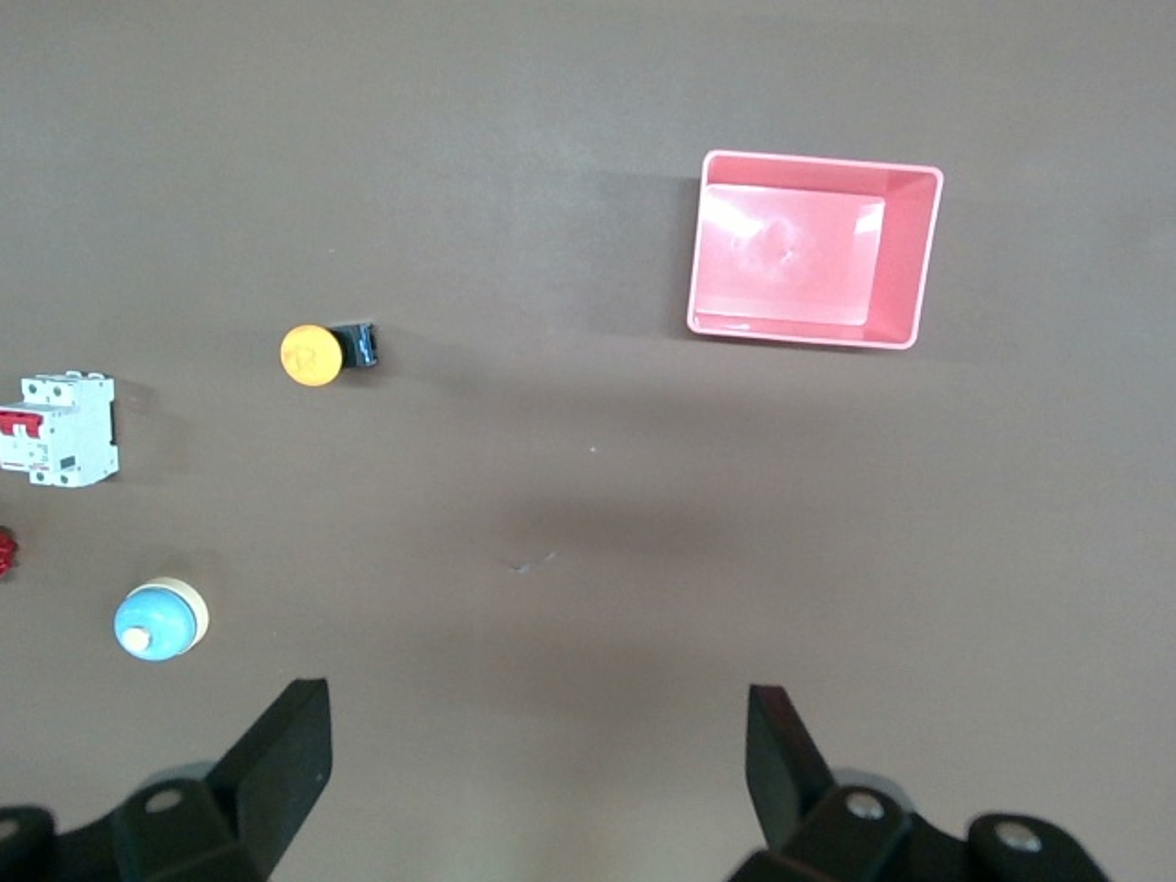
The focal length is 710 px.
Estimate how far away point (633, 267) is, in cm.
50.6
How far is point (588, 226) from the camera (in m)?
0.500
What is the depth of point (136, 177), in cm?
50.1
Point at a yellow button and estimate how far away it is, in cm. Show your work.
Position in the image: (313, 353)
Endpoints: (282, 355), (342, 355)
Size in the image = 342 - 282 = 60 px
Real size: about 3.9 cm
Distance from the camera = focal length * real size / size in the image = 710 * 3.9 / 60 = 46.1 cm
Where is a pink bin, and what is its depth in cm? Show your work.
Position in the image: (811, 247)
Endpoints: (696, 239), (929, 260)
Size in the image = sqrt((929 - 696)^2 + (260 - 239)^2) = 234 px
Real size: about 15.1 cm
Distance from the camera = focal length * real size / size in the image = 710 * 15.1 / 234 = 45.8 cm
